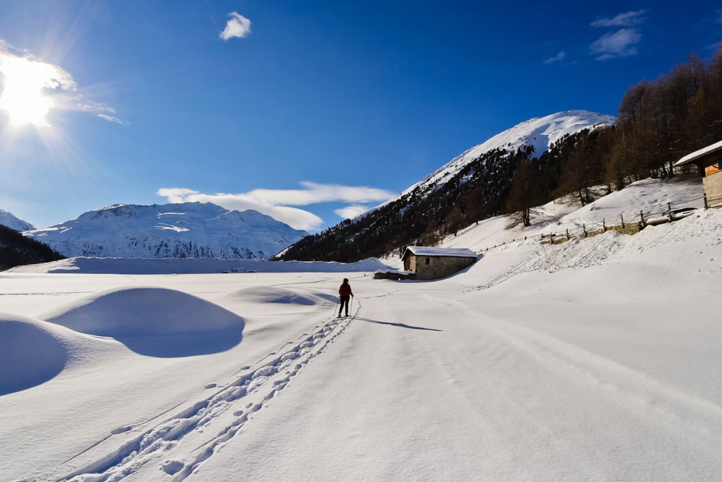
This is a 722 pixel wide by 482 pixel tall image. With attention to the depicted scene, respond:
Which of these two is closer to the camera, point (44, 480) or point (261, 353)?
point (44, 480)

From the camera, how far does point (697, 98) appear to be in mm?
37253

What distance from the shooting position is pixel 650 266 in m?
14.3

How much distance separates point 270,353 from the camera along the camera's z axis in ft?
26.2

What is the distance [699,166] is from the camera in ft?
79.7

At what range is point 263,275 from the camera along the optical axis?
150 feet

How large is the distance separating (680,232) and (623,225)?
269 inches

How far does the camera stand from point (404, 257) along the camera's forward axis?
47.8 metres

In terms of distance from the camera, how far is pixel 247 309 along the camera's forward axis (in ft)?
47.2

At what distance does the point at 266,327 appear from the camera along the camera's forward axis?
10637 mm

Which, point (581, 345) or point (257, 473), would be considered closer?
point (257, 473)

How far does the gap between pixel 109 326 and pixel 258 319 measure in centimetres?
420

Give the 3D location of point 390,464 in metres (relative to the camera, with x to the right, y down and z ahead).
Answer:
(0.29, 2.21, 3.44)

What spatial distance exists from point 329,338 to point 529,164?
184 feet

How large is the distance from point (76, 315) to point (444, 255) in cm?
3654

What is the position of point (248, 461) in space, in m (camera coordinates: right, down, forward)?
(-1.14, 2.24, 3.57)

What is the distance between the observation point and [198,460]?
365cm

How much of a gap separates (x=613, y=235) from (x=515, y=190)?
30166 millimetres

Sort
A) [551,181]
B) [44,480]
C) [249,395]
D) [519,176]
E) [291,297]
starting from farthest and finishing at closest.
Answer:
[551,181], [519,176], [291,297], [249,395], [44,480]

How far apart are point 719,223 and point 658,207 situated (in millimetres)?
20447

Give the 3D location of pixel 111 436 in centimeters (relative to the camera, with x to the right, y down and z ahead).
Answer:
(-288, 226, 410)

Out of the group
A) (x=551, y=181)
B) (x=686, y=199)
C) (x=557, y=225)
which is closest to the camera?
(x=686, y=199)

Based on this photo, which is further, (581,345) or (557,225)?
(557,225)
